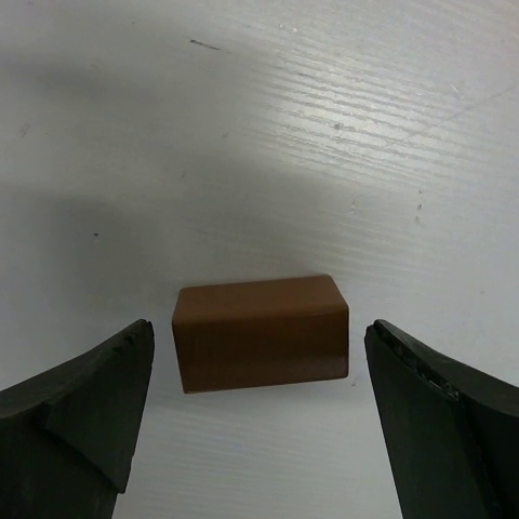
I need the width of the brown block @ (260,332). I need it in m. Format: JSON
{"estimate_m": 0.04}

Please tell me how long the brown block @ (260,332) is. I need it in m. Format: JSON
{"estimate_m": 0.06}

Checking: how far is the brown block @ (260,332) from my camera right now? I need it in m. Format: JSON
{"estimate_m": 0.14}

